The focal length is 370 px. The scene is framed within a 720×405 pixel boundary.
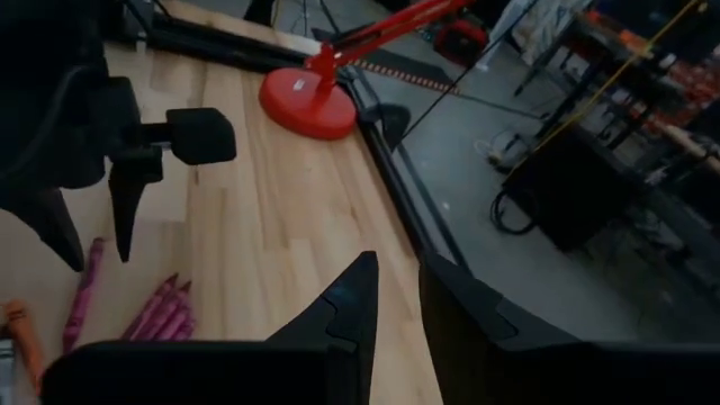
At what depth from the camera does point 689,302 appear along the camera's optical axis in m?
2.46

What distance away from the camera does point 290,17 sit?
2.94 m

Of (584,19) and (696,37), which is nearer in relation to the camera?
(696,37)

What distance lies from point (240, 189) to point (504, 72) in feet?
15.21

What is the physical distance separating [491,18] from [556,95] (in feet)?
4.14

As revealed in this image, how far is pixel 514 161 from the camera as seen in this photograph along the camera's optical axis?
273.3 cm

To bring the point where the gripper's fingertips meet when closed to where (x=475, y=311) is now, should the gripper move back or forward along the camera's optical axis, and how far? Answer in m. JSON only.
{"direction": "back", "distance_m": 0.041}

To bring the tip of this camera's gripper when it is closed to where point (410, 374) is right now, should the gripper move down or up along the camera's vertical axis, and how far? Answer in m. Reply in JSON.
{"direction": "down", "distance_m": 0.135}

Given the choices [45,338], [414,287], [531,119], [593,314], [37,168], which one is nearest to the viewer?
[37,168]

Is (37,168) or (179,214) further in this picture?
(179,214)

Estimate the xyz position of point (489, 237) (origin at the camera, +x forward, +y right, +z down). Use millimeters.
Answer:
(1988, 689, 183)

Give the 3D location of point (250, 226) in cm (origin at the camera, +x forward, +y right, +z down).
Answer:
(36.6, -11.4, 2.2)

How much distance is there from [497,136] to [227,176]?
2.94 m

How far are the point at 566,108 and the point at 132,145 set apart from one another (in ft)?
10.65

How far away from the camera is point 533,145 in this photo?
2949mm

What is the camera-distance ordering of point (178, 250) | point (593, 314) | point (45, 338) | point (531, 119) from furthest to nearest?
point (531, 119)
point (593, 314)
point (178, 250)
point (45, 338)

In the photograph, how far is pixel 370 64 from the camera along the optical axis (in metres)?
2.87

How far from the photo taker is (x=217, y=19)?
0.63 m

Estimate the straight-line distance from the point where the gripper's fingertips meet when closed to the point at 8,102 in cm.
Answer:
18.1

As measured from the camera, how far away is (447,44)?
356.9 centimetres

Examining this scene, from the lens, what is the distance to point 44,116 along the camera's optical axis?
15.9cm

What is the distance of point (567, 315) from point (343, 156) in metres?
1.77

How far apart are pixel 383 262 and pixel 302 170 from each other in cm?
15.4

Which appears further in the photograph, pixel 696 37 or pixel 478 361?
pixel 696 37

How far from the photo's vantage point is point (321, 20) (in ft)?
10.39

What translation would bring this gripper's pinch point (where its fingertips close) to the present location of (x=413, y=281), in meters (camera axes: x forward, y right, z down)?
(0.302, 0.046, 0.068)

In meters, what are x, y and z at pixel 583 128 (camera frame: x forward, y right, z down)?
(2.115, 1.282, -0.441)
